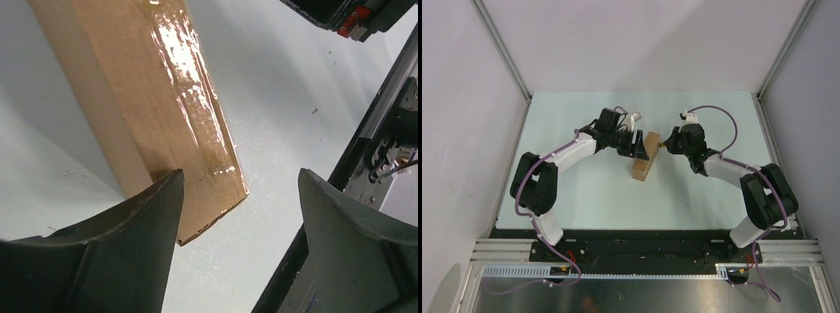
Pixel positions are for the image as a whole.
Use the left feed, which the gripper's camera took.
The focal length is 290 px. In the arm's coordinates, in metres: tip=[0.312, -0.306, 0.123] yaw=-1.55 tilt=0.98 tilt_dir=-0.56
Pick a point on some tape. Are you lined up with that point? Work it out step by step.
Tape: at (188, 80)
Going straight down, the gripper lands at: (216, 163)
Error right in the image ≈ -0.018 m
Error up in the image ≈ 0.045 m
Image right, in the arm's axes = (cos(yaw), sin(yaw)) = (cos(-1.55), sin(-1.55)) = (0.021, -1.000)
Image up, in the arm's axes = (-sin(yaw), cos(yaw)) = (1.000, 0.021)
Move = error right × image right + error up × image up = -0.018 × (0.021, -1.000) + 0.045 × (1.000, 0.021) = (0.045, 0.019) m
New position = tip + move = (0.312, -0.306) + (0.045, 0.019) = (0.357, -0.287) m
Length of the move = √(0.045² + 0.019²) = 0.049 m
Lined up (within 0.02 m)? 0.049 ≥ 0.02, so no
